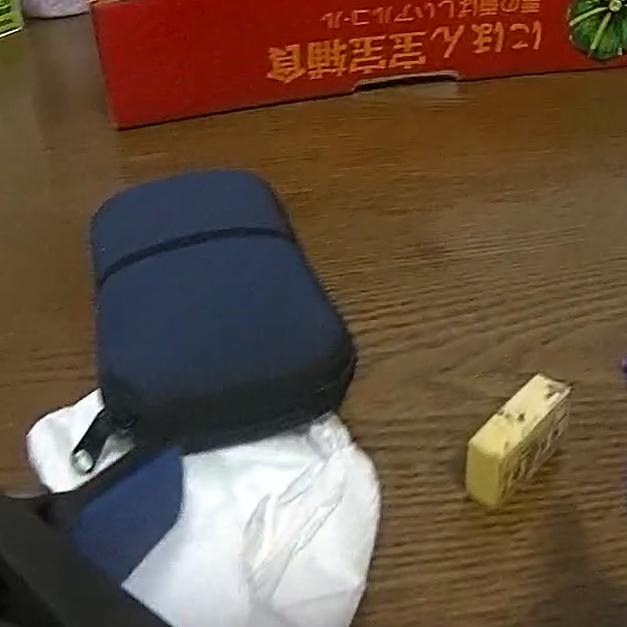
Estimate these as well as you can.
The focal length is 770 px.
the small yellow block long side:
4 cm
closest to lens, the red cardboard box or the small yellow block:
the small yellow block
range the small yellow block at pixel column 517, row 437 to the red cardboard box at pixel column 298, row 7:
27 cm
